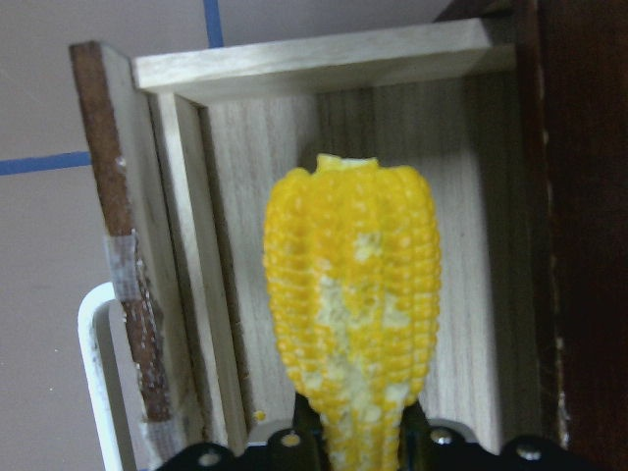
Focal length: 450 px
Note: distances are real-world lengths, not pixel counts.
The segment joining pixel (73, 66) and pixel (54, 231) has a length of 23.6 cm.
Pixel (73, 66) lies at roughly 12.1 cm from the camera.
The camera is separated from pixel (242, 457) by 11.4 cm.
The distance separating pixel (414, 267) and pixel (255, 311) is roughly 10.2 cm.
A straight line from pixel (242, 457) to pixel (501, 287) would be 14.5 cm long.
